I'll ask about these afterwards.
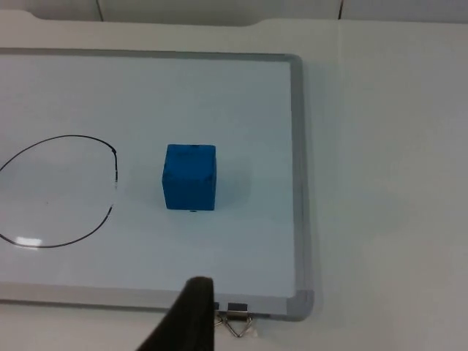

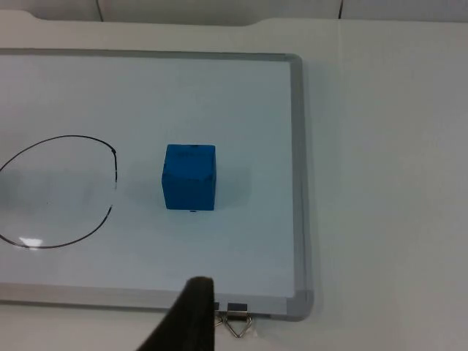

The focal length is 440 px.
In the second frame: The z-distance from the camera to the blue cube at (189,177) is 17 inches.
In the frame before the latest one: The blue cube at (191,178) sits 17 inches from the camera.
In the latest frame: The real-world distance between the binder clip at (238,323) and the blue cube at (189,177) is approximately 6 inches.
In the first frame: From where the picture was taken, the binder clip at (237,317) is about 16 inches away.
